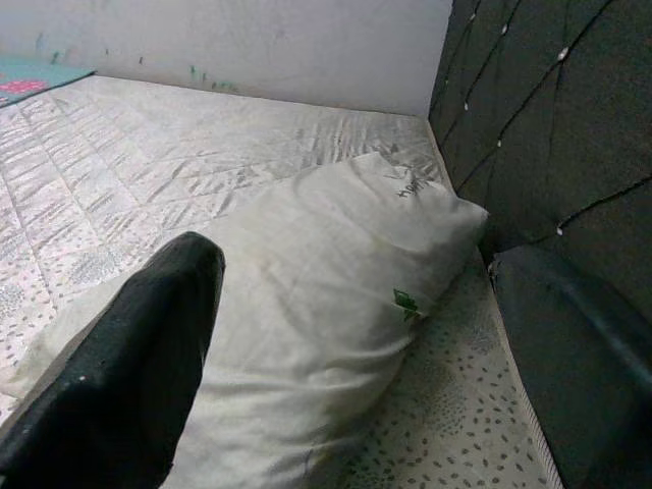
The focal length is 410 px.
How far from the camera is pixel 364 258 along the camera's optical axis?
1.566ft

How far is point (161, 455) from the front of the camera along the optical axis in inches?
2.76

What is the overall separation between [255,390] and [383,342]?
0.473 feet

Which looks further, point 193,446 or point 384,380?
point 384,380

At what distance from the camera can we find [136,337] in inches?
2.36

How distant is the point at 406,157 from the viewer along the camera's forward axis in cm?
110.1

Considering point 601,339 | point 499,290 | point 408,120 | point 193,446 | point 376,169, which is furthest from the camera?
point 408,120

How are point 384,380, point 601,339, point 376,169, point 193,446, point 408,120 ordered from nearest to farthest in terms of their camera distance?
point 601,339, point 193,446, point 384,380, point 376,169, point 408,120

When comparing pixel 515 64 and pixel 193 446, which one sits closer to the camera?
pixel 193 446

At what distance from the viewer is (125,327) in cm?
6.1

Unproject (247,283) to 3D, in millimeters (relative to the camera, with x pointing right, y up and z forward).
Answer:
(-82, -42, 420)

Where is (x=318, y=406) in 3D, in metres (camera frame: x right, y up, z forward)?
(-0.008, -0.137, 0.346)

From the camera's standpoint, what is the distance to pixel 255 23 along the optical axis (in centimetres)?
132.1

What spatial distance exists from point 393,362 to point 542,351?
0.372m

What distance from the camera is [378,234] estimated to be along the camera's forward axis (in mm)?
513

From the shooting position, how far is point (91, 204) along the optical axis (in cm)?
77.9

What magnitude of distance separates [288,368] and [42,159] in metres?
0.854

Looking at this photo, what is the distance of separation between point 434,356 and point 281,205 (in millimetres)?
288

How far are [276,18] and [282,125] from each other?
1.236 ft

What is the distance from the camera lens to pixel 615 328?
0.065m

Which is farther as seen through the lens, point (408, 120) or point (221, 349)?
point (408, 120)

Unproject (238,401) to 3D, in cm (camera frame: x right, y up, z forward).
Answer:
(-7.3, -13.1, 34.0)

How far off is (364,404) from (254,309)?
137 mm
